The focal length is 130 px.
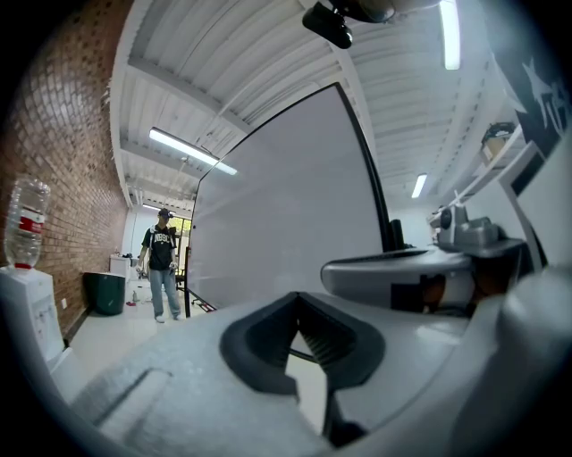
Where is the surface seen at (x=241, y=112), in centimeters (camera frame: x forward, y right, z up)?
(125.5, -56.6, 133.7)

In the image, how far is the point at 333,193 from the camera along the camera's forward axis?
0.889ft

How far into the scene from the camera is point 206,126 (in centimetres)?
131.4

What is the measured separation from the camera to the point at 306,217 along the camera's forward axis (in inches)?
11.83

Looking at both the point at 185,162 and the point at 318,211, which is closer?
the point at 318,211

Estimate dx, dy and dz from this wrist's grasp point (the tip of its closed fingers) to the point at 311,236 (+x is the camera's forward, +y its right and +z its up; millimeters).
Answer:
(175, 38, 31)

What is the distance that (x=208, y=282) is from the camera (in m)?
0.520

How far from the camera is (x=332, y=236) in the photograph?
257 millimetres

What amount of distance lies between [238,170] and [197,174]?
244.3 cm

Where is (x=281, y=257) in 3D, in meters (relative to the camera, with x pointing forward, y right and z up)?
(0.321, -0.019, -0.075)

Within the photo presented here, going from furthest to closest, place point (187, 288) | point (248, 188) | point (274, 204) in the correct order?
point (187, 288) > point (248, 188) > point (274, 204)

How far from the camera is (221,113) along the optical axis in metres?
1.070

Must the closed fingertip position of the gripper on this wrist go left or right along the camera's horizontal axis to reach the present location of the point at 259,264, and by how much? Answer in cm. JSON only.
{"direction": "left", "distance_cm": 9.2}

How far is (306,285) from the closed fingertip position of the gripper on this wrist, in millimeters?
177

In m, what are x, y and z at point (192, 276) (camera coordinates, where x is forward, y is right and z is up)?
(0.642, -0.552, -0.283)

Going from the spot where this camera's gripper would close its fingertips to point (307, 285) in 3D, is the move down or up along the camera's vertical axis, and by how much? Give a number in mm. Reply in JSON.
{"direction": "down", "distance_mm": 70}

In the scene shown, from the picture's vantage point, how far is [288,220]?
32.9 centimetres

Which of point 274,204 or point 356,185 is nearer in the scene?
point 356,185

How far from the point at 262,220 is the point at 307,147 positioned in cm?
23.8

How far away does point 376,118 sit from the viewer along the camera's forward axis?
1229 mm

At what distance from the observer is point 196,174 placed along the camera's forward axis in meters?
2.206

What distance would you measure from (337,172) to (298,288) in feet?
0.880

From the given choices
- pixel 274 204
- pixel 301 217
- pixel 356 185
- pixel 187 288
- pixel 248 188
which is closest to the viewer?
pixel 356 185

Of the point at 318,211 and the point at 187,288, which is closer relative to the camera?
the point at 318,211

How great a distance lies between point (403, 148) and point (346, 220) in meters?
2.490

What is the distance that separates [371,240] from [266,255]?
0.821 feet

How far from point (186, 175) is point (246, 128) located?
162.7cm
